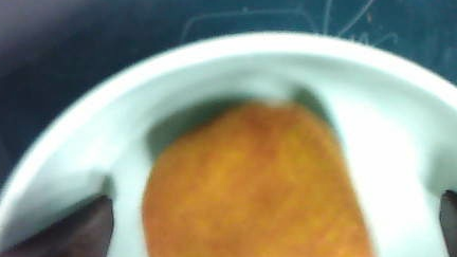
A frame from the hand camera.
By how much, and which way, is the orange-brown fruit near (x=255, y=243) off to the side of the gripper? Answer: 0.6 centimetres left
What's the distance from my viewpoint to the orange-brown fruit near (x=255, y=243)? Answer: 10.3 centimetres
